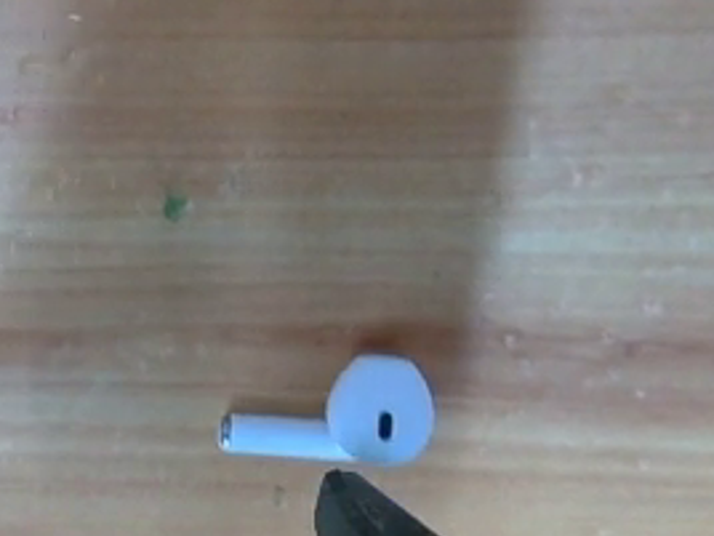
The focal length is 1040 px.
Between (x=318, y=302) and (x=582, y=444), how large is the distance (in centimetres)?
4.9

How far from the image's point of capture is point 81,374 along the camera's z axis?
6.32 inches

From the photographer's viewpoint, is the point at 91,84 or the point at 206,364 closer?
the point at 91,84

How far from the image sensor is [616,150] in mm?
151

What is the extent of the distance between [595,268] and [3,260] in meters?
0.087

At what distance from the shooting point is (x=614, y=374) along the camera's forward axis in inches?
6.57

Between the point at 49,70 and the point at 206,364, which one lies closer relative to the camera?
the point at 49,70

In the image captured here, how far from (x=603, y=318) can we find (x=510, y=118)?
1.37 inches

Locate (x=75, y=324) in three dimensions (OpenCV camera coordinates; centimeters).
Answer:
(-4.3, 0.8, 15.7)

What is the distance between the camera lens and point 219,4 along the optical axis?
138 millimetres

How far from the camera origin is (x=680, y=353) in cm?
16.6

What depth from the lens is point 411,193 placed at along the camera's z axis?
0.151 metres

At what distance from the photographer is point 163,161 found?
146 mm

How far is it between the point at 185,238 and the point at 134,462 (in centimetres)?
4.2

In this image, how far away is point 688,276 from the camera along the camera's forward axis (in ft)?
0.526

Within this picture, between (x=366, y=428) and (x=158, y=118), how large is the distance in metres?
0.055

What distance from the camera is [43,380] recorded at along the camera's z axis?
0.527 feet

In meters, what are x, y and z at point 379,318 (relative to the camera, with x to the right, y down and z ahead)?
(0.003, 0.008, 0.160)

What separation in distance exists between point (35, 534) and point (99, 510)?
1.3cm

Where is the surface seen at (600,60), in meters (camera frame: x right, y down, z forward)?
(0.031, -0.026, 0.145)
